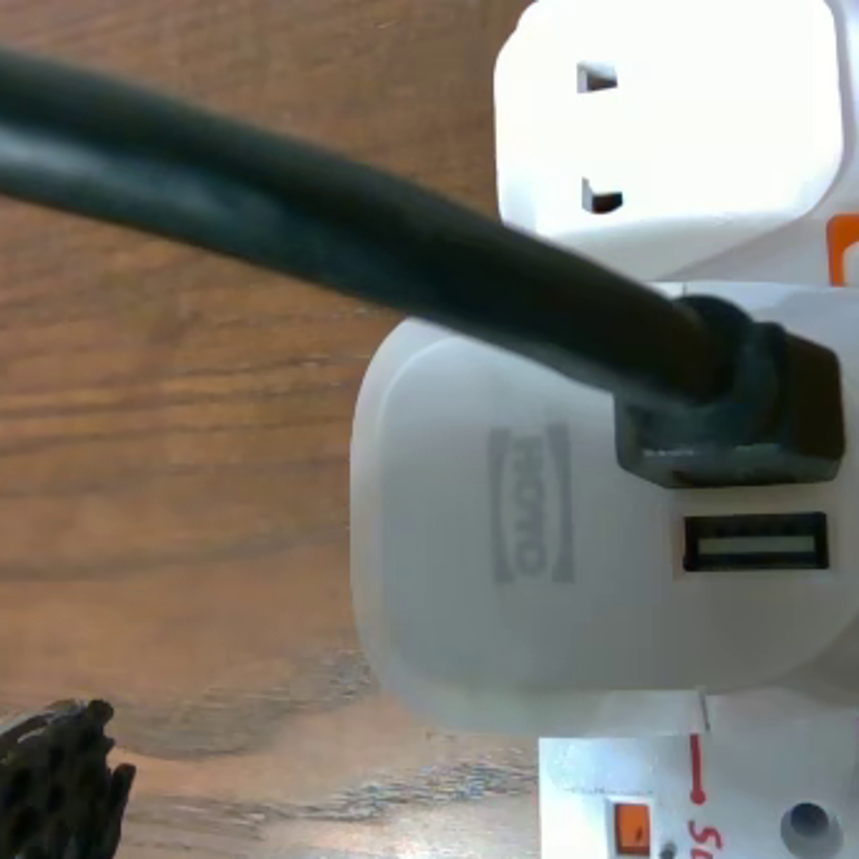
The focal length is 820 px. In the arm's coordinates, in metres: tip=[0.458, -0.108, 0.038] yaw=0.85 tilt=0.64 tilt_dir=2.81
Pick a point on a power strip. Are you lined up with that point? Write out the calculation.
Power strip: at (746, 137)
Going straight down, the gripper lands at: (482, 749)
Gap right in the picture ~ 0.033 m
Gap up in the picture ~ 0.079 m
Picture right, in the arm's axes = (cos(yaw), sin(yaw)) = (cos(0.85), sin(0.85)) = (0.660, 0.751)
Picture up, in the arm's axes = (-sin(yaw), cos(yaw)) = (-0.751, 0.660)
Move = gap right * picture right + gap up * picture up = 0.033 * (0.660, 0.751) + 0.079 * (-0.751, 0.660) = (-0.038, 0.077) m
Goal = tip + move = (0.458, -0.108) + (-0.038, 0.077) = (0.420, -0.031) m
Length of the move = sqrt((-0.038)**2 + 0.077**2) = 0.086 m
Lined up (within 0.02 m)? 0.086 >= 0.02, so no
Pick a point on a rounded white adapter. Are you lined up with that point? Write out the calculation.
Rounded white adapter: at (595, 603)
Going straight down, the gripper lands at: (482, 749)
Gap right in the picture ~ 0.015 m
Gap up in the picture ~ 0.017 m
Picture right, in the arm's axes = (cos(yaw), sin(yaw)) = (cos(0.85), sin(0.85)) = (0.660, 0.751)
Picture up, in the arm's axes = (-sin(yaw), cos(yaw)) = (-0.751, 0.660)
Move = gap right * picture right + gap up * picture up = 0.015 * (0.660, 0.751) + 0.017 * (-0.751, 0.660) = (-0.003, 0.022) m
Goal = tip + move = (0.458, -0.108) + (-0.003, 0.022) = (0.455, -0.086) m
Length of the move = sqrt((-0.003)**2 + 0.022**2) = 0.022 m
Lined up (within 0.02 m)? 0.022 >= 0.02, so no
